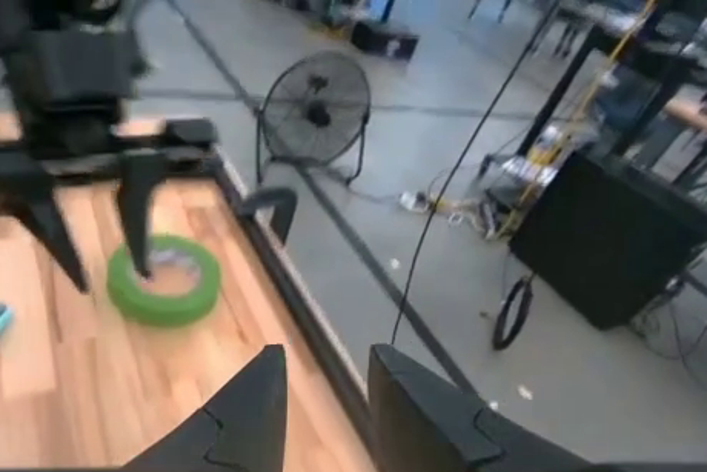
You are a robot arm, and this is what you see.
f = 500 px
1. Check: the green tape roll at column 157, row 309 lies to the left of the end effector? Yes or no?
yes
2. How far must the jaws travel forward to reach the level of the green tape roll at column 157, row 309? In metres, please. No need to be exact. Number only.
0.36
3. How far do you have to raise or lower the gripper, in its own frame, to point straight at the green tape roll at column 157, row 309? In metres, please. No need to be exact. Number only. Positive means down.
0.15
